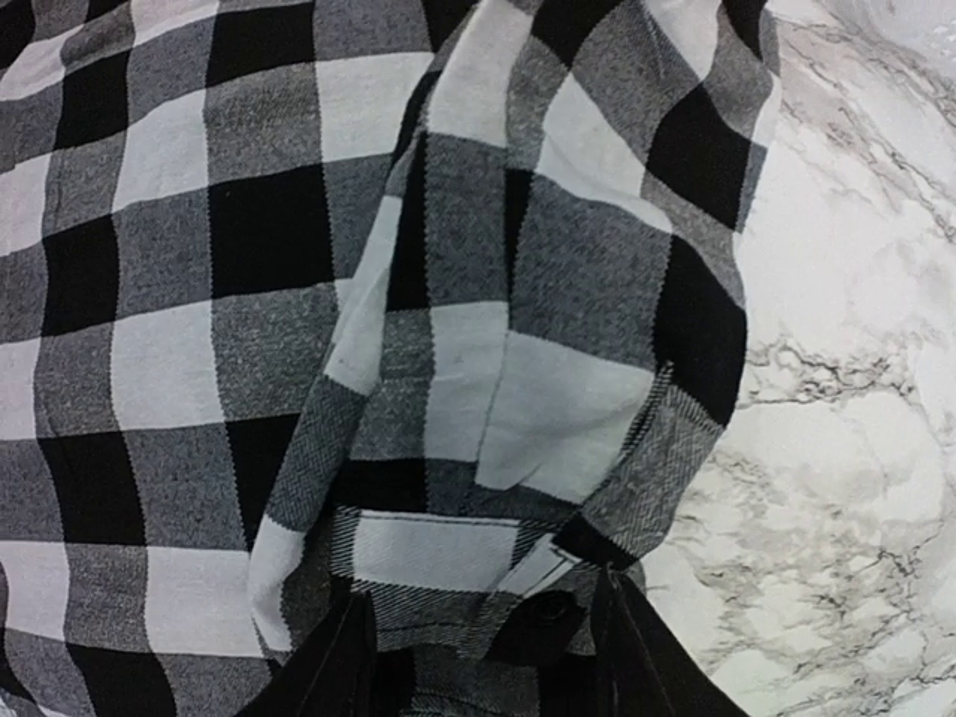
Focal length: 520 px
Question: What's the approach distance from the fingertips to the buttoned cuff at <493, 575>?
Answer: 2.5 cm.

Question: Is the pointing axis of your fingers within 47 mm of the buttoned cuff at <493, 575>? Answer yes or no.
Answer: Yes.

